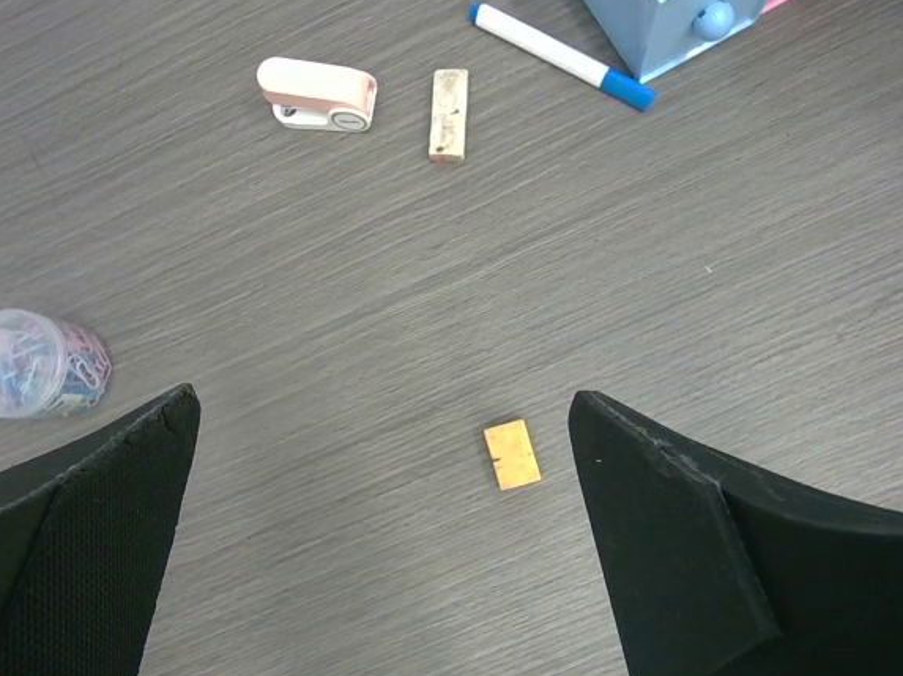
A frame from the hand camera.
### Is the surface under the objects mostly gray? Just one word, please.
Yes

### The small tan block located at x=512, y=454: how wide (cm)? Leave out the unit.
2.2

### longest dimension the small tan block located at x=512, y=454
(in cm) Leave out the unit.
3.3

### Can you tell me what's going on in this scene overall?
A camera looks down on a gray wood-grain surface with a few stationery items spread out on it, and much of the middle is empty. Two dark gripper fingers come in from the bottom corners. Part of a light blue object with a round knob shows at the top right.

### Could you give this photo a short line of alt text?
Two dark gripper fingers reach over a gray wood-grain surface scattered with small desk items.

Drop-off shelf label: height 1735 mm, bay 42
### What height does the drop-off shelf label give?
1735 mm

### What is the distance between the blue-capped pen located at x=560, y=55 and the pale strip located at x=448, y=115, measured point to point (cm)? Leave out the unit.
7.4

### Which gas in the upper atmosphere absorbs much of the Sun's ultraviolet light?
Ozone

